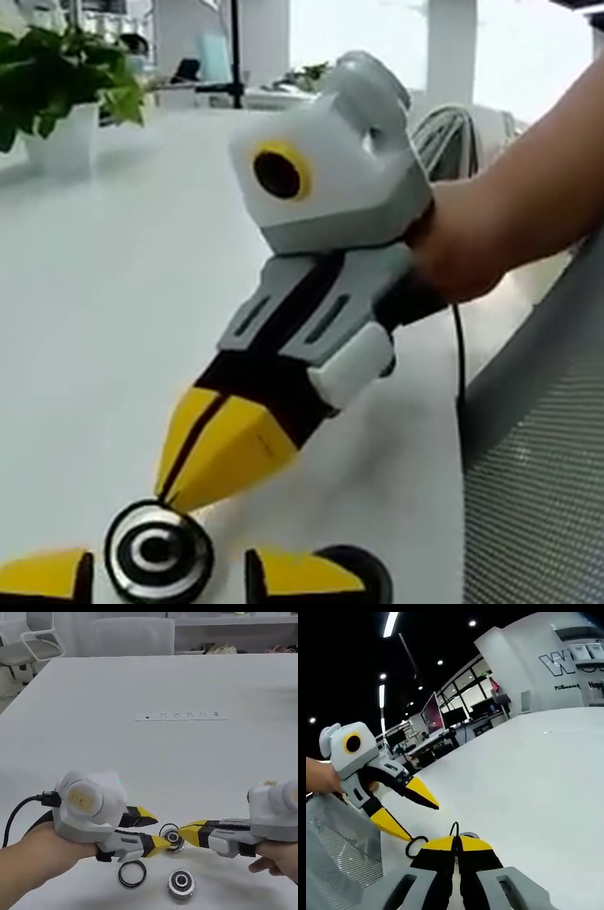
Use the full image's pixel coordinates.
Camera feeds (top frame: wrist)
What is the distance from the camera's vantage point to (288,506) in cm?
20.3

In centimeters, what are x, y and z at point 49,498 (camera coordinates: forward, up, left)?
(17.9, -9.5, 11.8)

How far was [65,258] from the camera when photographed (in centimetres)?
41.0

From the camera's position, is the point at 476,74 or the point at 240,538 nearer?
the point at 240,538

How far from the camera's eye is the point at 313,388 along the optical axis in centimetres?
16.0

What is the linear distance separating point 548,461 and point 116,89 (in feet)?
2.529

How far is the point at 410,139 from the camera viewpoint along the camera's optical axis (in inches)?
7.43

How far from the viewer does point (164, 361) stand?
0.940ft

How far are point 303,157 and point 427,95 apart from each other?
5.375 m

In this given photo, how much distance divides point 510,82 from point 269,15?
2.868 metres

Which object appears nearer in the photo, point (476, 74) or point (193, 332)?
point (193, 332)

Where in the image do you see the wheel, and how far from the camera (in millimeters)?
[159, 558], 148 millimeters

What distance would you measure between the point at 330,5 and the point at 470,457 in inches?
217.80

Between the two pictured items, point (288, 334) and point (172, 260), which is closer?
point (288, 334)

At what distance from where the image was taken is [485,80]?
178.97 inches

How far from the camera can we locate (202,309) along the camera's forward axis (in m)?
0.348

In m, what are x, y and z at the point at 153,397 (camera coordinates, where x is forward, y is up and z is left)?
(0.255, -0.056, 0.087)

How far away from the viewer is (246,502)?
0.661 ft
